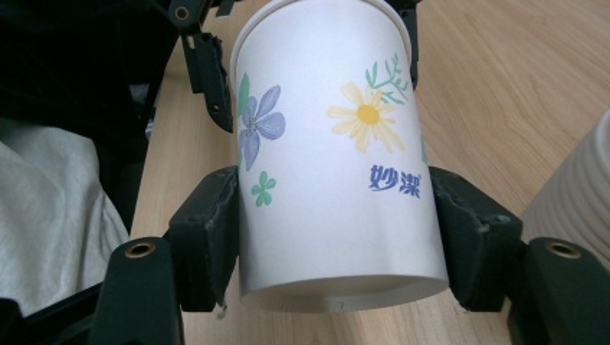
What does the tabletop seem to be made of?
It seems to be made of wood, or something with a wood-grain finish.

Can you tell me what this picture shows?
It shows a white cup with blue and yellow flowers and blue Chinese characters held between dark gripper fingers, with a ridged white object at the right and grey fabric at the left.

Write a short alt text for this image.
A black gripper holds a white paper cup printed with flowers above a wood-grain table.

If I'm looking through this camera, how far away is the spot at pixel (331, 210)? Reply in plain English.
The camera sees the spot at pixel (331, 210) at a depth of 7 cm.

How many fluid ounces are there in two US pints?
There are 32 US fluid ounces in two US pints.

